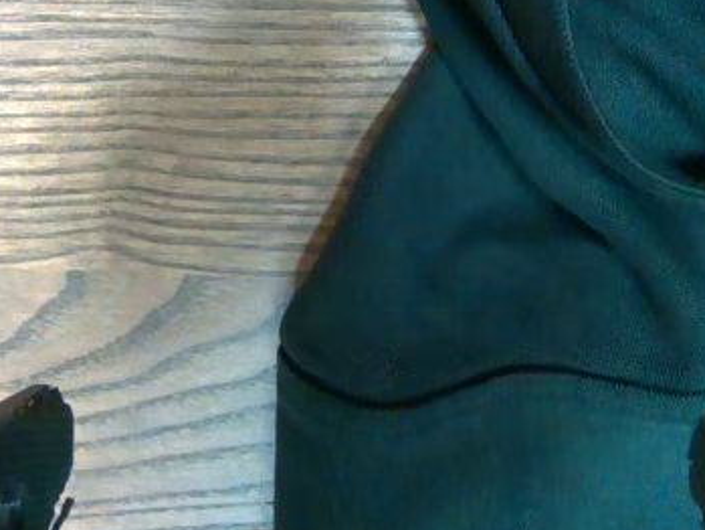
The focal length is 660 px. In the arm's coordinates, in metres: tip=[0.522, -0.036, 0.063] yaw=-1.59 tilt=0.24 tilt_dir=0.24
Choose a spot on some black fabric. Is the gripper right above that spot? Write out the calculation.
Black fabric: at (687, 211)
Where the gripper would land: (398, 274)
Error right in the picture ~ 0.065 m
Error up in the picture ~ 0.018 m
Picture right, in the arm's axes = (cos(yaw), sin(yaw)) = (cos(-1.59), sin(-1.59)) = (-0.019, -1.000)
Picture up, in the arm's axes = (-sin(yaw), cos(yaw)) = (1.000, -0.019)
Move = error right * picture right + error up * picture up = 0.065 * (-0.019, -1.000) + 0.018 * (1.000, -0.019) = (0.017, -0.065) m
Goal = tip + move = (0.522, -0.036) + (0.017, -0.065) = (0.539, -0.101) m
Distance to move = sqrt(0.017**2 + (-0.065)**2) = 0.067 m
Lined up (within 0.02 m)? 0.067 >= 0.02, so no
